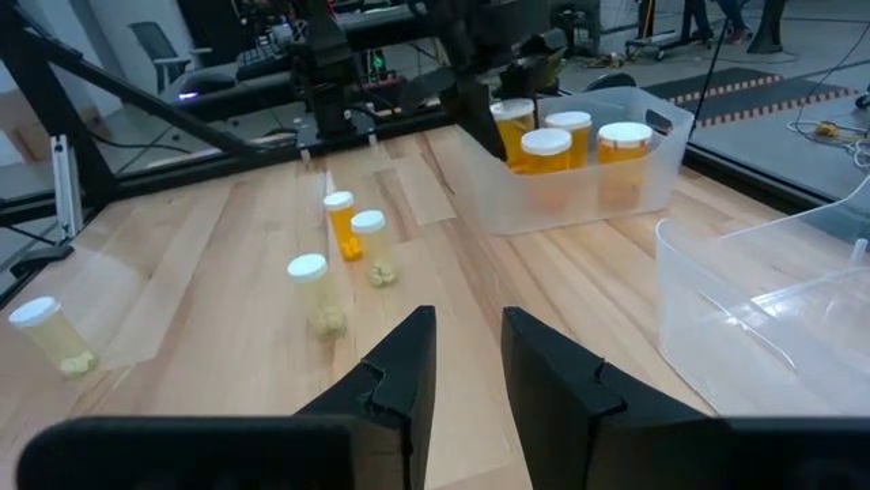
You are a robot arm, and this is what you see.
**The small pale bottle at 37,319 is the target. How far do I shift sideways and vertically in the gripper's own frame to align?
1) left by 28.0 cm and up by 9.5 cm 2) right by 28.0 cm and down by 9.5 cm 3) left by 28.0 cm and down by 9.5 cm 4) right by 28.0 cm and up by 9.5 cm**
3

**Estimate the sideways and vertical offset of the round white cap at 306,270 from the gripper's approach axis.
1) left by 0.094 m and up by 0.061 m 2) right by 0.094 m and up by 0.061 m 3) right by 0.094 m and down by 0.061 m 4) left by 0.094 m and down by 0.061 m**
4

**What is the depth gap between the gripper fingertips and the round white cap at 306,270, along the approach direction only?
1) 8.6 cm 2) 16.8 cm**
2

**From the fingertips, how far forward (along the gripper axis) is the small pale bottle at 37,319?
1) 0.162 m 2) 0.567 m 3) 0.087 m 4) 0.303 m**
1

